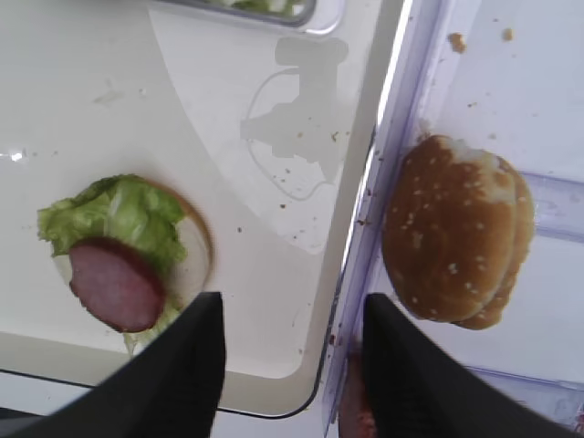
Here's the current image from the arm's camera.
measured depth of point column 161, row 233 (cm): 24
point column 497, row 151 camera distance (cm): 25
distance from point column 161, row 233 to point column 118, row 87 (cm): 8
point column 275, row 285 z distance from camera (cm): 28
point column 275, row 285 → point column 528, row 23 length (cm): 20
